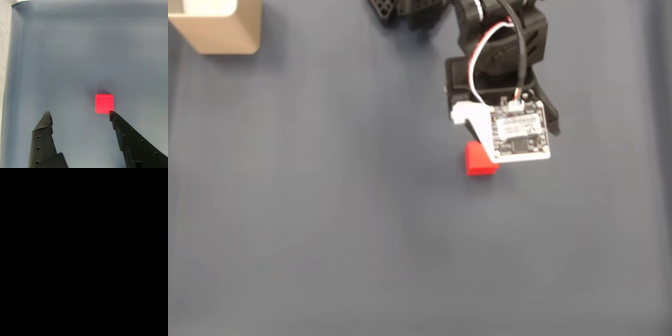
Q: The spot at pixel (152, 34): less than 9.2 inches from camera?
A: yes
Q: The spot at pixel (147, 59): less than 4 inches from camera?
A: no
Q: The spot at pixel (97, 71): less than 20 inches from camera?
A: yes
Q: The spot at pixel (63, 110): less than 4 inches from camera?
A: no
